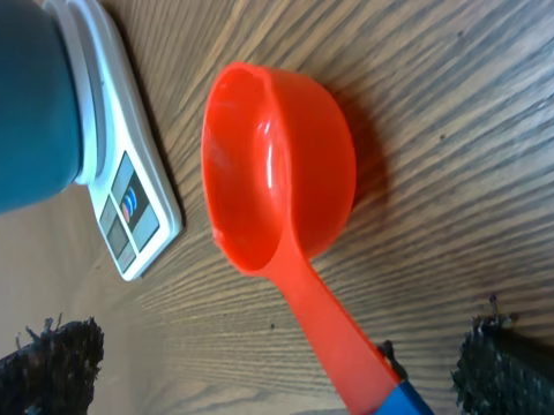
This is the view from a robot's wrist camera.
1. Going by the picture from the wrist, should the gripper shift up or shift down to point at the orange scoop?
up
2. Tool tip moves 9 cm along its heading. Still short of the scale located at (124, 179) afterwards?
yes
3. How much farther forward along the gripper's pointing direction is the orange scoop than the fingertips? In cm, please.
5.0
4. left shift needed to align gripper with the scale?
yes
5. The gripper needs to line up with the orange scoop; what side-to-side move does that take? In cm, please.
0.9 left
